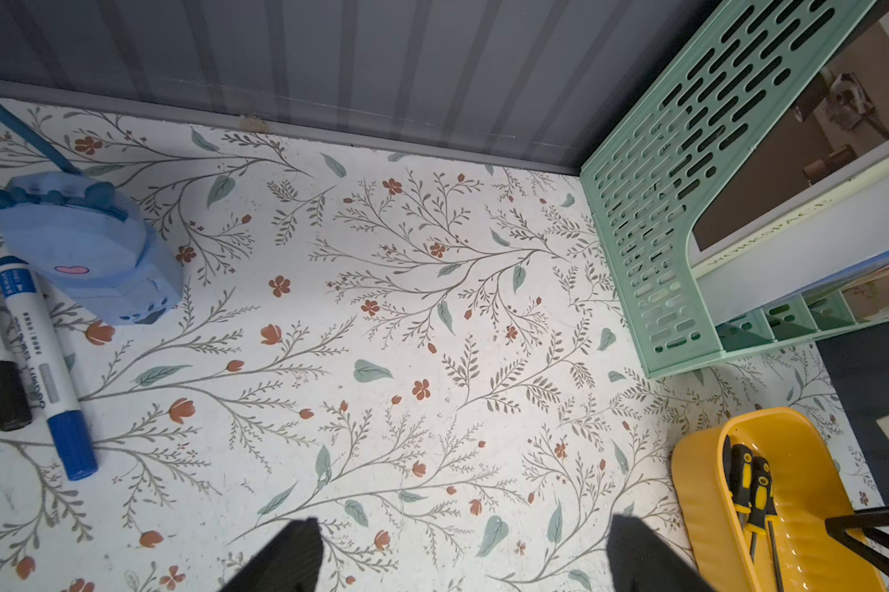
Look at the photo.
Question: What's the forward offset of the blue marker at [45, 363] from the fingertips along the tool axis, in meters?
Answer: 0.127

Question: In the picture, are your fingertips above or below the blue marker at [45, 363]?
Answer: below

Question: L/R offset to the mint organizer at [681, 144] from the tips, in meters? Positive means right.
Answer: 0.206

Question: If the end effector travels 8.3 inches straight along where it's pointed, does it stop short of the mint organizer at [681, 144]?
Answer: yes

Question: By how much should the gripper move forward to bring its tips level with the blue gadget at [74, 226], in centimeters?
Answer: 12.3

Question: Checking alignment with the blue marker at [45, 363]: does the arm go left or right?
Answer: left

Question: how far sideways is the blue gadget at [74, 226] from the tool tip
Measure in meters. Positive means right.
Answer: -0.192

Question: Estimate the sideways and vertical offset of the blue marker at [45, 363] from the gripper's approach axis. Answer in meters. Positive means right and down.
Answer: [-0.250, 0.030]

